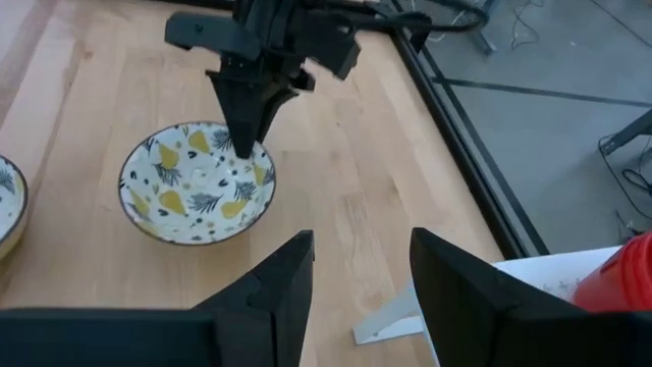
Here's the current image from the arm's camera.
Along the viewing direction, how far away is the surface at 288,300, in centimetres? 6.7 centimetres
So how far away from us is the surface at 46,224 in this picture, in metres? 0.285 metres
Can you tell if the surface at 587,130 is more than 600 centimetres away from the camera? nope
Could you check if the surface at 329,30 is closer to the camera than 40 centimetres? yep
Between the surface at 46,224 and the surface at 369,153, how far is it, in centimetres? 34.9 centimetres
